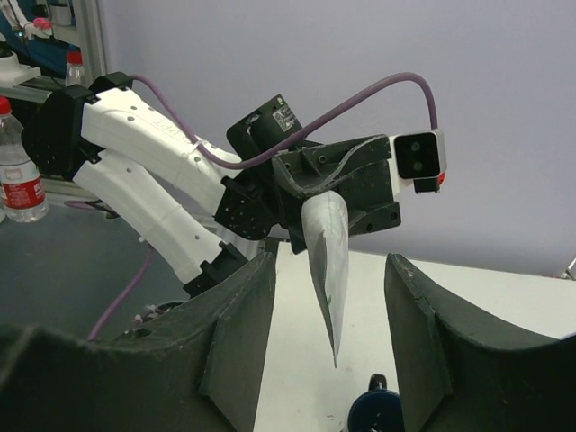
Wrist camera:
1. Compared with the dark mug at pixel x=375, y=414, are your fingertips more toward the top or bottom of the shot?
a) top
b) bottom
a
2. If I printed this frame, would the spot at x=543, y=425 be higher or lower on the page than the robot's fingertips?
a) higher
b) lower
b
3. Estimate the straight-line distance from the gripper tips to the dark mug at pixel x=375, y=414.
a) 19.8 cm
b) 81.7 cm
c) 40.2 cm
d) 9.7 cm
c
